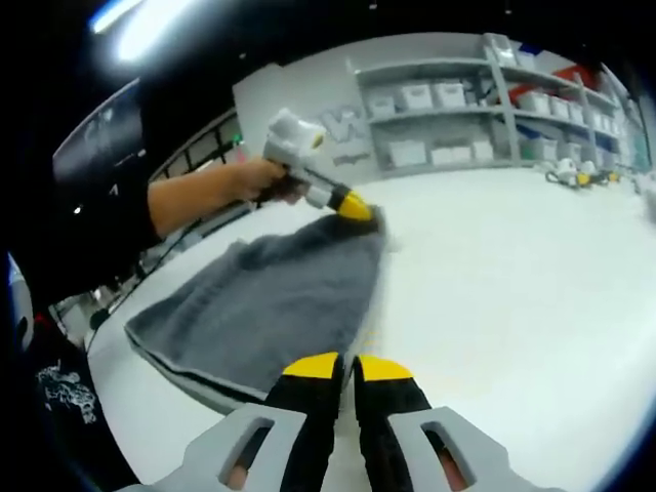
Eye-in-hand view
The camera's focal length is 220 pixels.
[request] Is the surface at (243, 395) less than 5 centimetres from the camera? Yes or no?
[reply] No.
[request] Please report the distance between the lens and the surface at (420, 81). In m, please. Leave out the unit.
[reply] 1.854
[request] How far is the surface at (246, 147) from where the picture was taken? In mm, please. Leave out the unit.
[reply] 2560
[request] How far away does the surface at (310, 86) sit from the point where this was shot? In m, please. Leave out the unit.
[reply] 2.182
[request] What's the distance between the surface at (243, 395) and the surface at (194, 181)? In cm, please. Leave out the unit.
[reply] 30.1
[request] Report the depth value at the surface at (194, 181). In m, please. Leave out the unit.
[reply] 0.262
